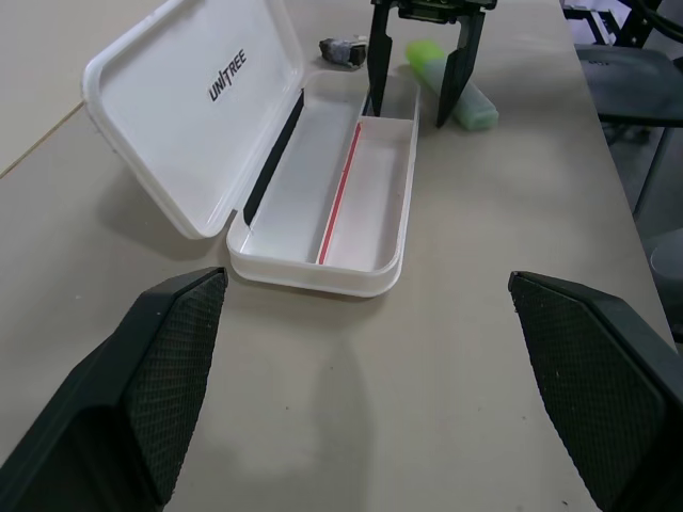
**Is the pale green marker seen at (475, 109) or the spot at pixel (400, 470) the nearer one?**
the spot at pixel (400, 470)

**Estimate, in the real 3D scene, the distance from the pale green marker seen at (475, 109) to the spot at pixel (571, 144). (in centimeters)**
approx. 7 centimeters

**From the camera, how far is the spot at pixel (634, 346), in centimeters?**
approx. 6 centimeters

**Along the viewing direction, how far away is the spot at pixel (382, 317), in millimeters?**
approx. 203 millimeters

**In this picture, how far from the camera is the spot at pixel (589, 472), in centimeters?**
approx. 7 centimeters

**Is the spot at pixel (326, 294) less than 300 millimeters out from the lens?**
yes

